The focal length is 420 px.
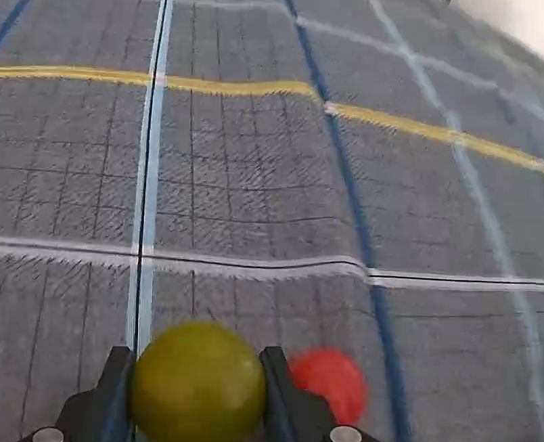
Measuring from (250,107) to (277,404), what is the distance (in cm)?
16.7

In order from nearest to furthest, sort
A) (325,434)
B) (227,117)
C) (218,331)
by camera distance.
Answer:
(325,434), (218,331), (227,117)

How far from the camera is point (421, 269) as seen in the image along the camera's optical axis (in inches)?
7.60

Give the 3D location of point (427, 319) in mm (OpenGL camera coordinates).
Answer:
(72, -43, -178)

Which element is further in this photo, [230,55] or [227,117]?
[230,55]

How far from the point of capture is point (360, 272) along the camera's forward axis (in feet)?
0.588

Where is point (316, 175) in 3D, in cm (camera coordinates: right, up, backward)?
(2.2, 2.2, -20.4)

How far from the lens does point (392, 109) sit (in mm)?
266

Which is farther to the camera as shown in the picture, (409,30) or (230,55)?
(409,30)

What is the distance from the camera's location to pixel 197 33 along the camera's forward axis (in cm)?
25.0

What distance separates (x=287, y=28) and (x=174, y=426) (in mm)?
280

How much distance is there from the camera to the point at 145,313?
0.139m

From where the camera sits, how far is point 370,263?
0.604 feet

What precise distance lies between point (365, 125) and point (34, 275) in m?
0.197

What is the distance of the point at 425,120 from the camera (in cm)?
27.4

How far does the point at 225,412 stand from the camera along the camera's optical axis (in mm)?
92

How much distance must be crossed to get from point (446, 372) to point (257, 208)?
11.3 centimetres

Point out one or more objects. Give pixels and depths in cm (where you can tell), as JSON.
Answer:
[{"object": "red round fruit", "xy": [327, 385]}, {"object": "yellow-green round fruit", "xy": [197, 388], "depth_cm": 9.2}]
